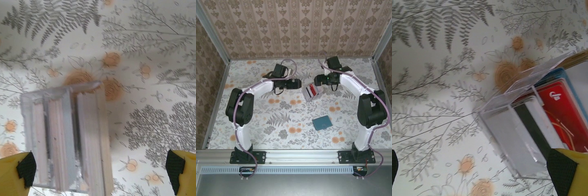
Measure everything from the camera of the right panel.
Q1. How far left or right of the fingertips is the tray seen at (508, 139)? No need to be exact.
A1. Right 41 millimetres

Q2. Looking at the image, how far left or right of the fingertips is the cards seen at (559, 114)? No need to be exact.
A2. Right 93 millimetres

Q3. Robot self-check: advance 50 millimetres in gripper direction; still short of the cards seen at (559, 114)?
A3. Yes

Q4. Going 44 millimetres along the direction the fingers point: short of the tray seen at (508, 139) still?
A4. Yes

